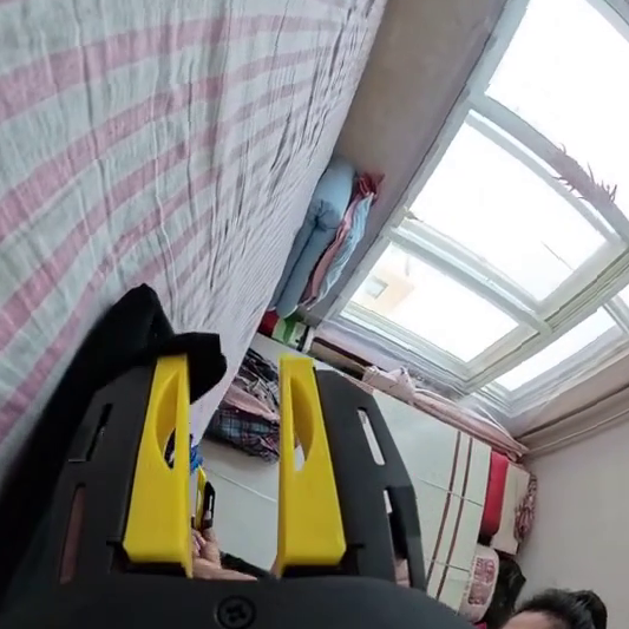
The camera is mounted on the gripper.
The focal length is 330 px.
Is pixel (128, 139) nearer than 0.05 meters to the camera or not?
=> no
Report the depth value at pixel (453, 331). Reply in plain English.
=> Relative to the camera, pixel (453, 331) sits at a depth of 2.42 meters.
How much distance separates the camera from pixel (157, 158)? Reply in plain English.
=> The depth at pixel (157, 158) is 0.15 meters.
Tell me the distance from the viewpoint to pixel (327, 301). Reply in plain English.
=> From where the picture was taken, pixel (327, 301) is about 2.12 meters away.
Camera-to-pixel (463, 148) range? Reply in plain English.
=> Pixel (463, 148) appears at a camera distance of 1.43 meters.
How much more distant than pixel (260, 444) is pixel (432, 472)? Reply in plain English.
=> The additional distance from the camera to pixel (432, 472), beyond pixel (260, 444), is 0.38 meters.
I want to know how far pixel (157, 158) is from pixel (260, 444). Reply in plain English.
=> The direct distance between pixel (157, 158) and pixel (260, 444) works out to 1.57 meters.
